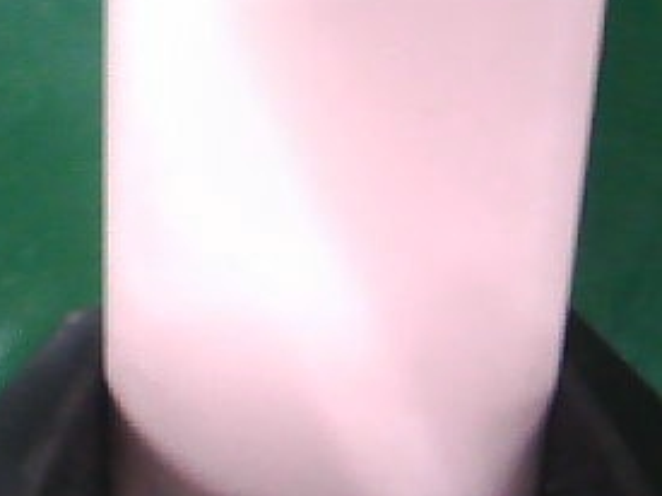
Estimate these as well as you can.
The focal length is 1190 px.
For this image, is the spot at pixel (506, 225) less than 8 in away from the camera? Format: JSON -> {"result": true}
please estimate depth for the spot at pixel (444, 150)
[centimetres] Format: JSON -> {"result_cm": 8.9}
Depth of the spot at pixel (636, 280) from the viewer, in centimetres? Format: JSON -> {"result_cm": 23.0}
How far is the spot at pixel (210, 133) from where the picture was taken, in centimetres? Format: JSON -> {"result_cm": 8.9}
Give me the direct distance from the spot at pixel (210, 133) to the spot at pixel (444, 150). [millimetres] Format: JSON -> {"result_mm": 18}
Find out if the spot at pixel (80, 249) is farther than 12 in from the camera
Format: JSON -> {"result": false}
